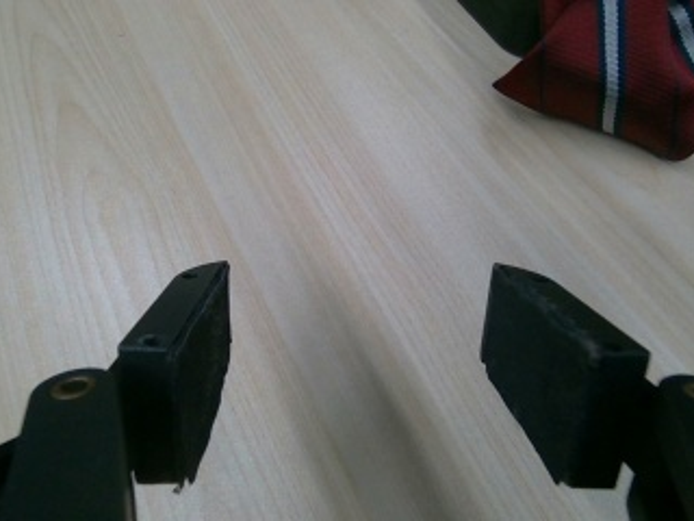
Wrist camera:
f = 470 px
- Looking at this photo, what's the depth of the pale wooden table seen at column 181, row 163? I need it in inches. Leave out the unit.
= 6.7
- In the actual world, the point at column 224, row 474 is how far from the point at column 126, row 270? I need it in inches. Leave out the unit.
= 3.0
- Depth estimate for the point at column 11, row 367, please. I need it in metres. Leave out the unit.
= 0.147
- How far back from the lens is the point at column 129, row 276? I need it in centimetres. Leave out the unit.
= 15.7
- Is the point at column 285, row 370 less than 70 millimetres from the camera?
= no
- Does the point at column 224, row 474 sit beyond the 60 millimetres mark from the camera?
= yes
